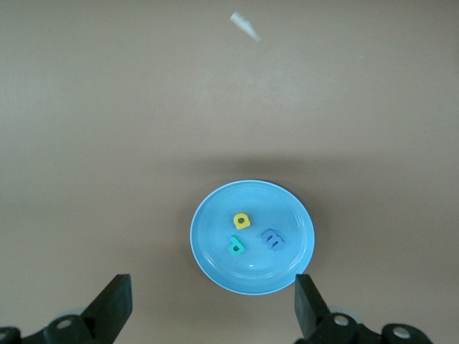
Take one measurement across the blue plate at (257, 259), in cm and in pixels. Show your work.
Actual size ≈ 19.6 cm
Edges: (210, 278), (294, 195)
Size in the image = sqrt((294 - 210)^2 + (278 - 195)^2) = 118 px
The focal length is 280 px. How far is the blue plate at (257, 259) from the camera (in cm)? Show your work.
Depth = focal length * actual size / size in the image = 280 * 19.6 / 118 = 46.5 cm
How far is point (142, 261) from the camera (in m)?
0.499
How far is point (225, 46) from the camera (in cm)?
41.6
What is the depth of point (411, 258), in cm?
45.2
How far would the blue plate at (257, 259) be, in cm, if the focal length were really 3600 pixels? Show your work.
Depth = focal length * actual size / size in the image = 3600 * 19.6 / 118 = 598.0 cm
